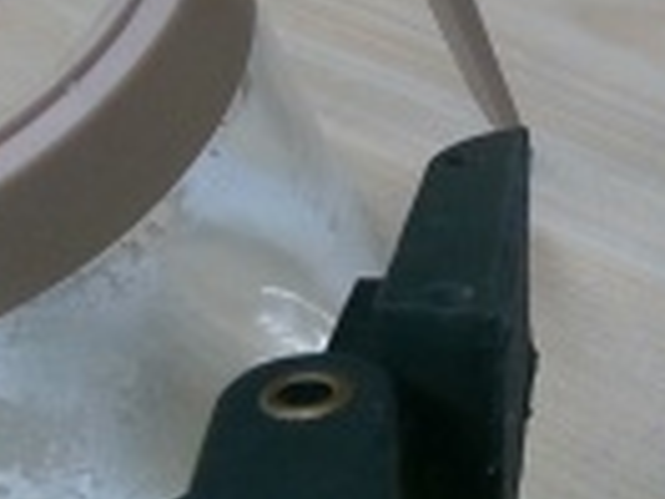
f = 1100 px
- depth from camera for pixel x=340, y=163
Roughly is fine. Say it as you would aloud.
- Twenty-two centimetres
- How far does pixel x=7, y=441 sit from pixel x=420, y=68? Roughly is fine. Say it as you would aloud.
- Thirteen centimetres
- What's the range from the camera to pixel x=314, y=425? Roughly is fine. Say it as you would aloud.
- Seven centimetres
